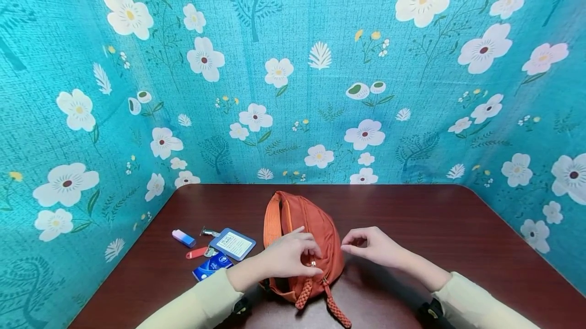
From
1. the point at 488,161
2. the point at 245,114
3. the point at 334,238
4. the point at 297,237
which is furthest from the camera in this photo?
the point at 488,161

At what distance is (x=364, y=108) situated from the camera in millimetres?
599

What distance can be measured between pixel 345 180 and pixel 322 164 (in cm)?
10.6

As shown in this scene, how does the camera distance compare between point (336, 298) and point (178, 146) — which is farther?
point (178, 146)

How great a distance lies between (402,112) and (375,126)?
0.078 meters

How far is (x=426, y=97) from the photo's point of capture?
0.559m

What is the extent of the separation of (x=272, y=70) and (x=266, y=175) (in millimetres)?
374

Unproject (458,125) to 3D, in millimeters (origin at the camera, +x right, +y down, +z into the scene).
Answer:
(472, -120, 601)

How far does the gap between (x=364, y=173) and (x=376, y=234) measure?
0.354 m

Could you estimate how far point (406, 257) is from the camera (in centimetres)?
38.2

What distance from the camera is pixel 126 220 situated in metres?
0.516

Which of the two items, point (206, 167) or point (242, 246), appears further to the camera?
point (206, 167)

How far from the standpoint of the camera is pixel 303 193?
76.2 cm

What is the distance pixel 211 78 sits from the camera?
539 mm

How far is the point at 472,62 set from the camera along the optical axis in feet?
1.596

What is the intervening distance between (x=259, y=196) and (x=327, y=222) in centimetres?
34.6

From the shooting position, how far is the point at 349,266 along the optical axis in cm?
48.8

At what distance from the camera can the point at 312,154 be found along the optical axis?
0.694 meters

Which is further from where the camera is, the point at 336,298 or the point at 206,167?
the point at 206,167

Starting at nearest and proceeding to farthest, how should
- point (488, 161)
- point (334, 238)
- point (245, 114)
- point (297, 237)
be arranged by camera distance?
point (297, 237), point (334, 238), point (245, 114), point (488, 161)

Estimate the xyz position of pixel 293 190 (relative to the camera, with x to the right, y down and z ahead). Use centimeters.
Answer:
(1.7, 10.5, 78.5)

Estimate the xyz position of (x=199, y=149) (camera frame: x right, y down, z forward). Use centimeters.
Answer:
(-28.7, -5.4, 69.6)

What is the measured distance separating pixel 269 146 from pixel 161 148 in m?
0.337
